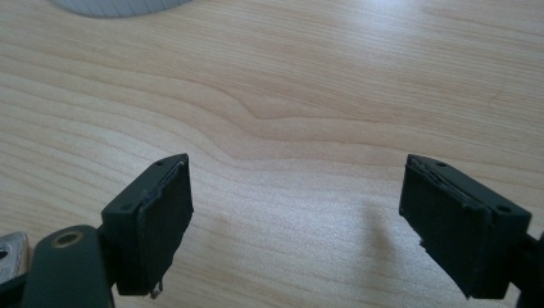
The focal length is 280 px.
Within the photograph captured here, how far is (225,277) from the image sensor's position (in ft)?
0.360

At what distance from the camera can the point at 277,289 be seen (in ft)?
0.350

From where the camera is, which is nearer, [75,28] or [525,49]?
[525,49]

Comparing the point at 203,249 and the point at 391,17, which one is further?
the point at 391,17

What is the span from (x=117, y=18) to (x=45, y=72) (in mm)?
56

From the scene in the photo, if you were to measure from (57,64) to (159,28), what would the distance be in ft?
0.214

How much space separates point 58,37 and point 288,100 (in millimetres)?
158

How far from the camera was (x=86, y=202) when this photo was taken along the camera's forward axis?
12.7 centimetres

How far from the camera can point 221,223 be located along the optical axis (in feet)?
0.391

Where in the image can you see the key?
[12,253]

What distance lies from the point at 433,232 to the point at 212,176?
0.090m

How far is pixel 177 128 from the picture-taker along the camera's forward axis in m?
0.143

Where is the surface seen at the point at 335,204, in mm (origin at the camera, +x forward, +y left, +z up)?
(120, -28, -22)

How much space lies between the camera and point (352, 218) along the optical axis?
0.117 metres

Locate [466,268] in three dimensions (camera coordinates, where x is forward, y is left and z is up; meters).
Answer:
(0.066, -0.046, -0.027)

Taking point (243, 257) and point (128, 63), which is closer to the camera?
point (243, 257)

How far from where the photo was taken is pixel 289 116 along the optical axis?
0.467 ft

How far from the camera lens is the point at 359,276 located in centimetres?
10.7
